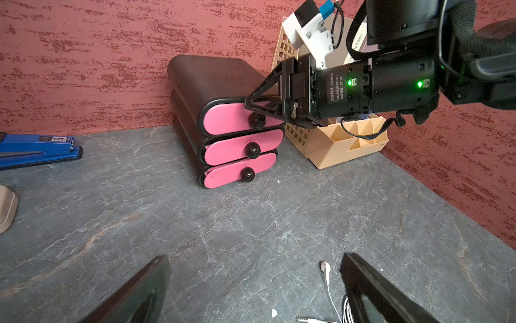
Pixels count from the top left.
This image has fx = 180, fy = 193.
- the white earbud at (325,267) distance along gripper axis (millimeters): 133
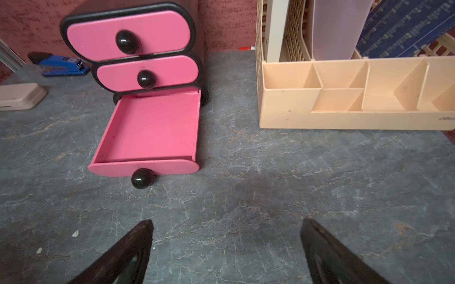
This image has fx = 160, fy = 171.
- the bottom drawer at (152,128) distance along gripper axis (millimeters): 239
